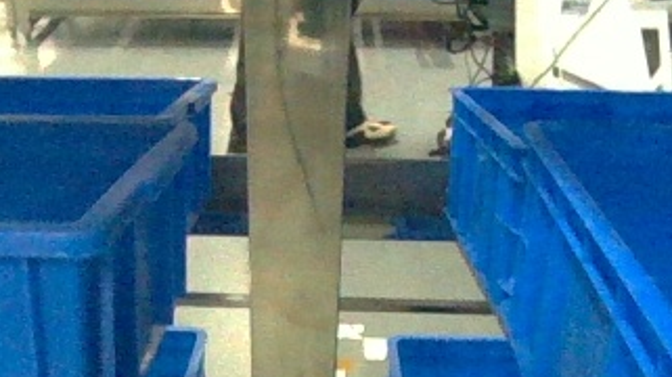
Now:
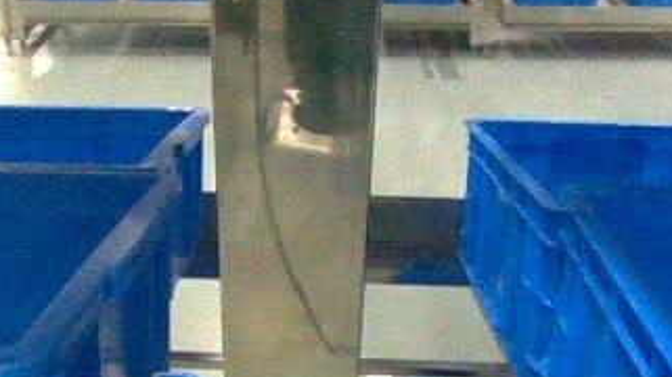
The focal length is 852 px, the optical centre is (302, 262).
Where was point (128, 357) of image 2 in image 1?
[155, 267]
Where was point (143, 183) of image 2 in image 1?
[162, 129]
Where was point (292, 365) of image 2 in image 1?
[296, 187]
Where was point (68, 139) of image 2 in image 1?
[87, 105]
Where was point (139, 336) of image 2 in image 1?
[162, 252]
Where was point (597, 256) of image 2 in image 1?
[549, 173]
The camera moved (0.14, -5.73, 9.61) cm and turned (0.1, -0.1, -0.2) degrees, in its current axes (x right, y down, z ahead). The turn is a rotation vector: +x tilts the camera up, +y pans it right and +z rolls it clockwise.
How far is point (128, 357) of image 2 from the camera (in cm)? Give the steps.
In image 1: (155, 267)
Lens distortion: small
With the camera's turn undone = (155, 267) rotated by (-0.1, 0.1, 0.2) degrees = (157, 268)
Disparity in y = 268 - 357 = -89 px
Pixels from centre = 268 - 262 = 6 px
Depth = (focal length · move down - pixels from centre · move ahead) / disparity = (852 · (-5.73) - 6 · 9.61) / (-89) = (-4881.96 - 57.66) / (-89) = -4939.62 / (-89) = 55.5 cm
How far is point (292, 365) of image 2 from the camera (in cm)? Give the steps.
In image 1: (296, 187)
Lens distortion: small
With the camera's turn undone = (296, 187) rotated by (-0.1, 0.1, 0.2) degrees = (298, 188)
Disparity in y = 188 - 365 = -177 px
Pixels from centre = 188 - 262 = -74 px
Depth = (focal length · move down - pixels from centre · move ahead) / disparity = (852 · (-5.73) - (-74) · 9.61) / (-177) = (-4881.96 - (-711.14)) / (-177) = -4170.82 / (-177) = 23.6 cm
